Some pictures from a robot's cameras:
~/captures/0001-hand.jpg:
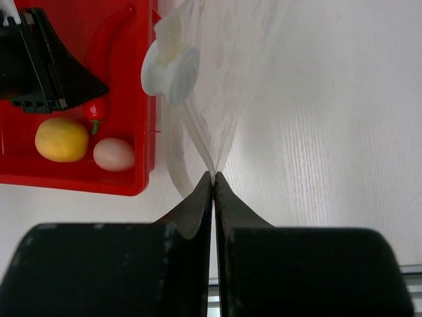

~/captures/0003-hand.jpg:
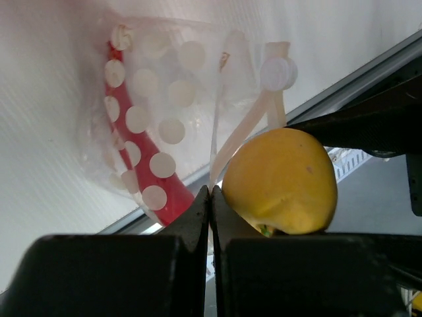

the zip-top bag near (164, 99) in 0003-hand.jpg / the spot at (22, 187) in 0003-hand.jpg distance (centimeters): 14.3
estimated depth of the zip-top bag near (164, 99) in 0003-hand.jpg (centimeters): 24.1
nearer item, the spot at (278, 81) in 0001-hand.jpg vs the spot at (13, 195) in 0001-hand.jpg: spot at (278, 81) in 0001-hand.jpg
